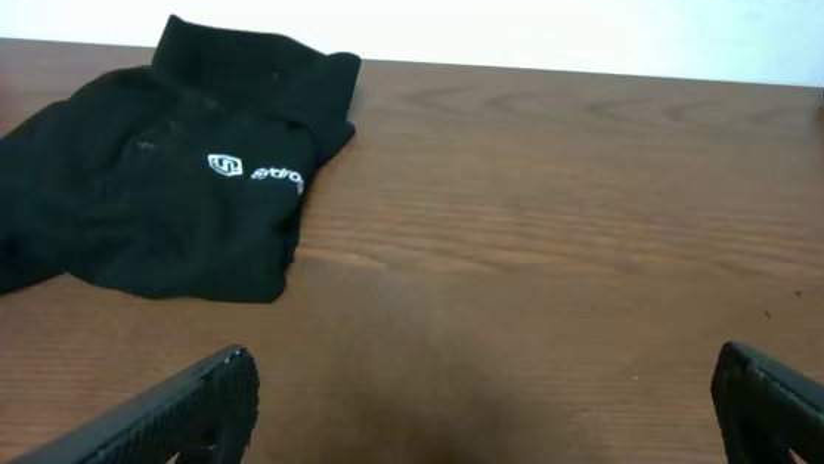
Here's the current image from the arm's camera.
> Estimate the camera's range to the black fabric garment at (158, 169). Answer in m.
The black fabric garment at (158, 169) has a depth from the camera of 0.323 m.
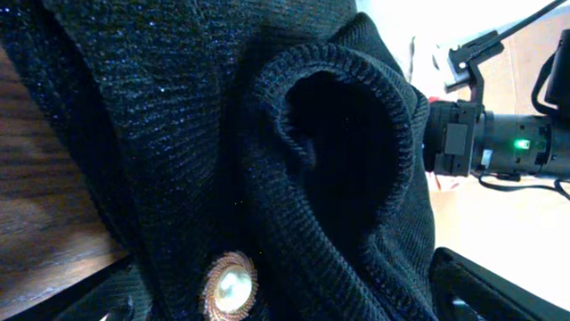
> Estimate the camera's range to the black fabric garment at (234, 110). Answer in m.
The black fabric garment at (234, 110) has a depth from the camera of 0.097 m.
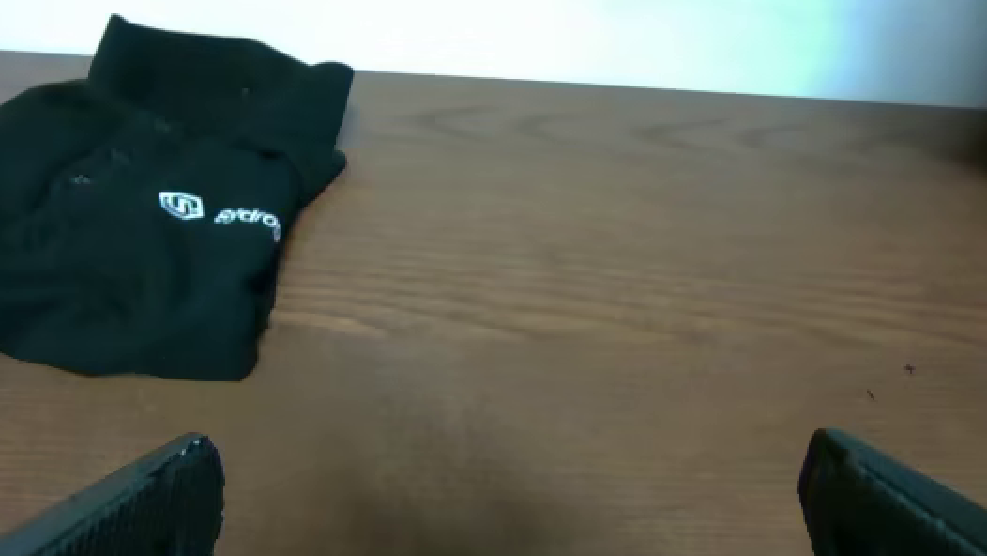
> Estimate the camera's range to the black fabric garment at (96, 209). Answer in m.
The black fabric garment at (96, 209) has a depth from the camera of 0.324 m.
